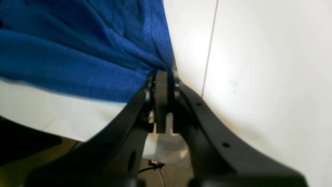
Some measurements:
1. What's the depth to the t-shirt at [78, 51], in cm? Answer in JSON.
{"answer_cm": 18}
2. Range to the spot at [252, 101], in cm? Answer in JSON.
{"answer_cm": 17}
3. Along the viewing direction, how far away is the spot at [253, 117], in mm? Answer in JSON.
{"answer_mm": 167}
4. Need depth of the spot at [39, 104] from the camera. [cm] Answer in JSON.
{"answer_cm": 23}
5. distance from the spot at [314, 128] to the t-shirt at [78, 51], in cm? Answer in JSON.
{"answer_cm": 29}
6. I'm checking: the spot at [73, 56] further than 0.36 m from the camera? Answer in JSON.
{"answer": false}
